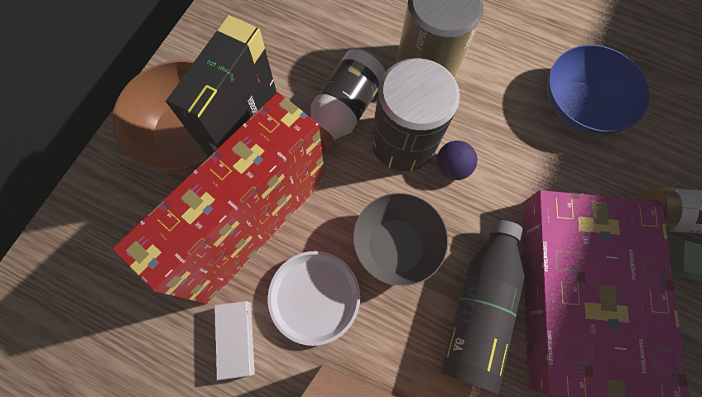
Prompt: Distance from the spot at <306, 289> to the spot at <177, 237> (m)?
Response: 0.157 m.

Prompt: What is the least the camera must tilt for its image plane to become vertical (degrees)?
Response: 72 degrees.

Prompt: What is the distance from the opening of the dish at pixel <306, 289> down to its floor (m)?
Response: 0.011 m.

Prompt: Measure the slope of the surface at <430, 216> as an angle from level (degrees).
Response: 72 degrees.

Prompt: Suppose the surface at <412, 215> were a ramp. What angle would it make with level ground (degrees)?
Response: 61 degrees.

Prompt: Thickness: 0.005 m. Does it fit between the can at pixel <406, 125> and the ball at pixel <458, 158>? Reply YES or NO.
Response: NO.

